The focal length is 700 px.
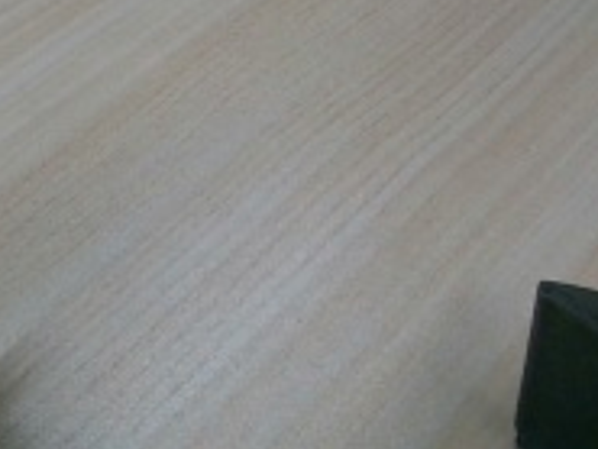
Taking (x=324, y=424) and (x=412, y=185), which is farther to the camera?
(x=412, y=185)

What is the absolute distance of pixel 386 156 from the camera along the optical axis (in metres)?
0.13

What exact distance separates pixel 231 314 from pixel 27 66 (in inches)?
2.61

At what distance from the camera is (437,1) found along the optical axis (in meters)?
0.16

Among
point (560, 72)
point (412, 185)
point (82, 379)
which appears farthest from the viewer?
point (560, 72)

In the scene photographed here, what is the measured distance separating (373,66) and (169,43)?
0.04 metres

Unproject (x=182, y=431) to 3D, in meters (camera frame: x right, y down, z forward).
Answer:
(-0.017, 0.030, 0.100)

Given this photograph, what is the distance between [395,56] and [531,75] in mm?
27

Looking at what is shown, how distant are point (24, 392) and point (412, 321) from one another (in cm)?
6.2

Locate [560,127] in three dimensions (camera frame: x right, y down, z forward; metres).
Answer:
(0.048, -0.018, 0.143)

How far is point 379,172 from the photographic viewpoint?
0.13 meters

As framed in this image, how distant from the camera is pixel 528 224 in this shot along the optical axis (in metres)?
0.13

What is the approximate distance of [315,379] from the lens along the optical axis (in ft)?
0.35

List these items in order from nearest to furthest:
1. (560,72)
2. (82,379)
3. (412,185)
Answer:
(82,379)
(412,185)
(560,72)

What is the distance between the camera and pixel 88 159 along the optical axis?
0.12m

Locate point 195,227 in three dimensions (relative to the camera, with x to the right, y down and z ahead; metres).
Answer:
(-0.018, 0.001, 0.119)

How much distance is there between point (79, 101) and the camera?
5.15 inches

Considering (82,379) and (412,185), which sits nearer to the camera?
(82,379)

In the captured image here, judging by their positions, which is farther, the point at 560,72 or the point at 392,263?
the point at 560,72

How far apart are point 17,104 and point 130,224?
3.5 cm

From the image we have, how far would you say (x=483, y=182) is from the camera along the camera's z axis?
13.3 centimetres

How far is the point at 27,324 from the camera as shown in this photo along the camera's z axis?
105mm
